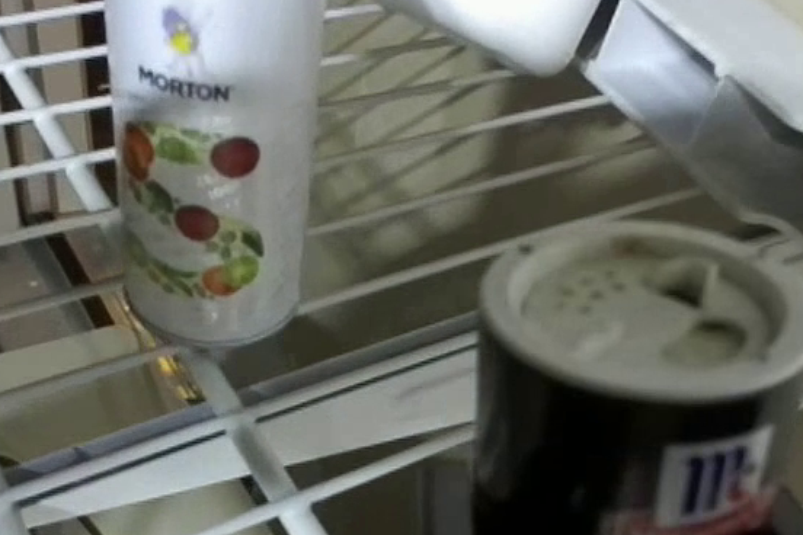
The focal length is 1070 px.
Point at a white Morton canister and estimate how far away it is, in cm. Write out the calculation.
Pixel: (217, 114)
Opposite edges: (112, 107), (316, 107)
Apparent size = 316 - 112 = 204 px
True size: about 3.9 cm
Depth = focal length * true size / apparent size = 1070 * 3.9 / 204 = 20.5 cm
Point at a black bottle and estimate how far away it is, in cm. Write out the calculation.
Pixel: (582, 476)
Opposite edges: (475, 442), (768, 519)
Apparent size = sqrt((768 - 475)^2 + (519 - 442)^2) = 303 px
True size: about 3.7 cm
Depth = focal length * true size / apparent size = 1070 * 3.7 / 303 = 13.1 cm
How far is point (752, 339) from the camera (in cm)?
12.5
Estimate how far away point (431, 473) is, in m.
0.158
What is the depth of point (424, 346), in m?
0.252
